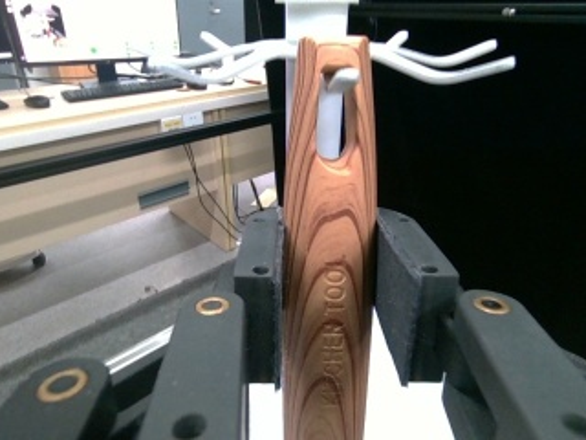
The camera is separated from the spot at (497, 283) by 114.9 cm.
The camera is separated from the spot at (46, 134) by 120.9 cm.
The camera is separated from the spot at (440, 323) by 7.6 cm.
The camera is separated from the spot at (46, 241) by 138.9 cm.
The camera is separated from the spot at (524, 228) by 104.5 cm.
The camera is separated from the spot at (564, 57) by 87.1 cm.
